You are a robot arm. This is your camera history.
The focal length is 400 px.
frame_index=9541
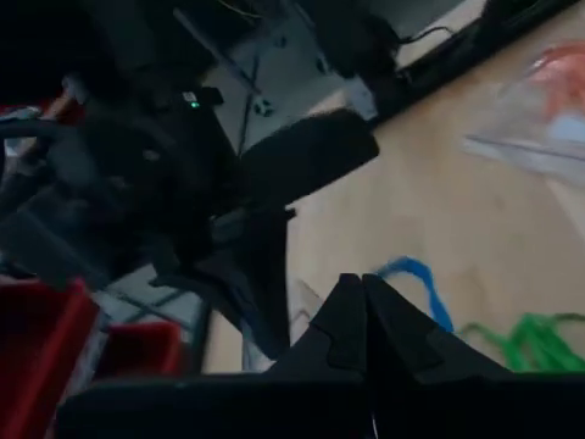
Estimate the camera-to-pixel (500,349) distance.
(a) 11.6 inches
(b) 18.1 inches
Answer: (a)
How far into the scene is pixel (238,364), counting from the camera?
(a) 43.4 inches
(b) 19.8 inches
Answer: (b)
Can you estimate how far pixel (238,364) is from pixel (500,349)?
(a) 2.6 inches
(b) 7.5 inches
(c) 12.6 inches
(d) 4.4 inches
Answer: (c)
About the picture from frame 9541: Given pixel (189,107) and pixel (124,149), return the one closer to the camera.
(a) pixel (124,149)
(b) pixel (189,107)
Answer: (a)
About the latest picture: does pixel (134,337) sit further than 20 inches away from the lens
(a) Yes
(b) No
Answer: (a)
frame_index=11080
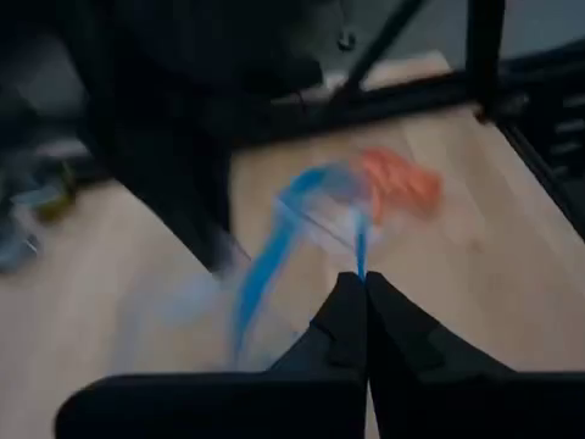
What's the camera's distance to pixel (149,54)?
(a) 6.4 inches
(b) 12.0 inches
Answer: (a)
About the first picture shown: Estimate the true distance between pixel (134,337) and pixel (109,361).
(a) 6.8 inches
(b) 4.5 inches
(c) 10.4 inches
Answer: (b)
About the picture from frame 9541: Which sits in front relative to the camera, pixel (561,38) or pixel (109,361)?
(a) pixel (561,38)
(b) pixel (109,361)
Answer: (a)
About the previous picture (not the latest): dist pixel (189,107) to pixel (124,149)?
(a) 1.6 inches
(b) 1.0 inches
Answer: (a)
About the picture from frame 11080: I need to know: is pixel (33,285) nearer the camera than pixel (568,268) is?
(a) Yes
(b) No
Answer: (b)
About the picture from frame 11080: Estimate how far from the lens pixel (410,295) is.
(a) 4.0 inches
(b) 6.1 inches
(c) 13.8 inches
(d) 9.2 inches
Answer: (c)
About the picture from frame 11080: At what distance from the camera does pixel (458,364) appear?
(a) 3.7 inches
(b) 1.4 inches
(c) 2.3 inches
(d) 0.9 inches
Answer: (c)
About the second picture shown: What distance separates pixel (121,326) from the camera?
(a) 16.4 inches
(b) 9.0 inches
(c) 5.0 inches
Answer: (a)
